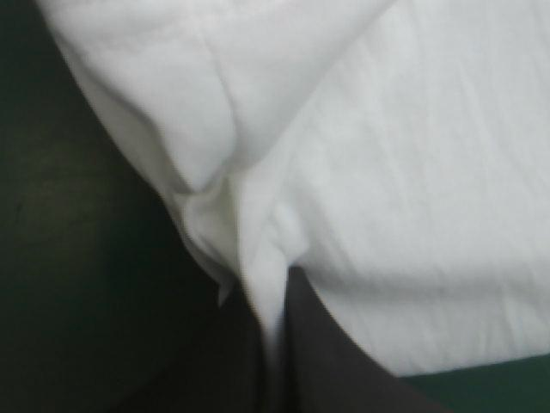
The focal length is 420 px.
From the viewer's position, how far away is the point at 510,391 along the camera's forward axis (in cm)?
12.7

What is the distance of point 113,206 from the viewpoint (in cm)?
10.7

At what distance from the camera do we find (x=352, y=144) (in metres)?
0.12

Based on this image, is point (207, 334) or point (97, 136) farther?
point (97, 136)

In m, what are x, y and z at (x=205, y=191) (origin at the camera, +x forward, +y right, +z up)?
(0.107, -0.017, -0.002)

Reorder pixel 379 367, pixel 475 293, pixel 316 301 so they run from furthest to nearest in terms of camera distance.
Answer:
pixel 475 293, pixel 316 301, pixel 379 367

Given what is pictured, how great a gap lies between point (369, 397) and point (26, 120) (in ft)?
0.31

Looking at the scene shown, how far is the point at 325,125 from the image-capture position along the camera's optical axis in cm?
11.3

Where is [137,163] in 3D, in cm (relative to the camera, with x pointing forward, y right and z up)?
(10.5, -3.3, 0.5)

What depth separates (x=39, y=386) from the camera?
116 mm

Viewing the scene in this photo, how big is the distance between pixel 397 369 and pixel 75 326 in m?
0.09

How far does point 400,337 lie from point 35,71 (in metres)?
0.12

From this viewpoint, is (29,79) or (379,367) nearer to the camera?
(379,367)

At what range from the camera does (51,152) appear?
103 mm

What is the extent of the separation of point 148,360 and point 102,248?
0.03 metres

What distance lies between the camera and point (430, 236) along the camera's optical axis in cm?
11.7

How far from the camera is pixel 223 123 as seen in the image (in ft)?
0.34

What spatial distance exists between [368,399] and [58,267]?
0.273 feet

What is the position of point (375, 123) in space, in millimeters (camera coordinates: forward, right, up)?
(116, 28, 17)

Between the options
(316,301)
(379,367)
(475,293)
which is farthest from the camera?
(475,293)

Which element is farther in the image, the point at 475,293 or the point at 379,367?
the point at 475,293

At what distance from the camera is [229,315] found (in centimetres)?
8.9
